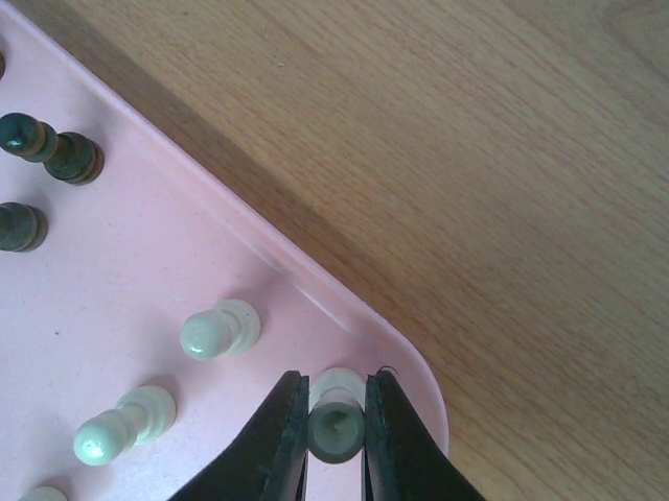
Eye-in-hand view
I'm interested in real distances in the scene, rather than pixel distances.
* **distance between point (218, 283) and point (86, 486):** 72 mm.
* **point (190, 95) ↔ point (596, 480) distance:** 167 mm.
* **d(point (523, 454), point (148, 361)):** 113 mm.
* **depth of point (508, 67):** 126 mm.
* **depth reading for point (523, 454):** 116 mm.
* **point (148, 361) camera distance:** 123 mm.
